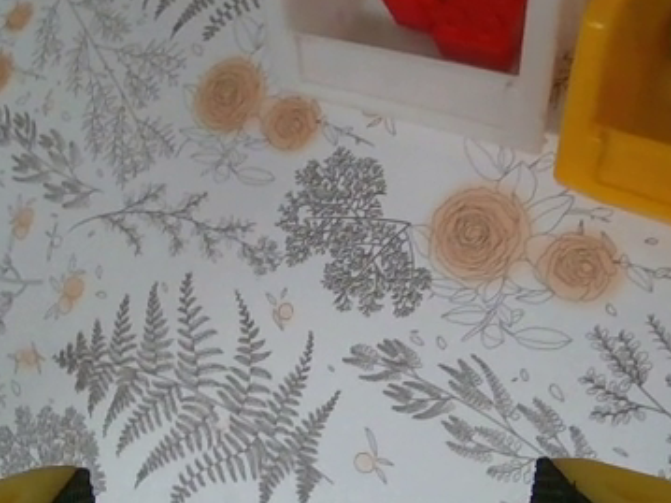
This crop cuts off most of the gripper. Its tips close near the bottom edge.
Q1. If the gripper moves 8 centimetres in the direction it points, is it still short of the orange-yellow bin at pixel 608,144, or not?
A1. yep

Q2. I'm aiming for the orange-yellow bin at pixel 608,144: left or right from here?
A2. right

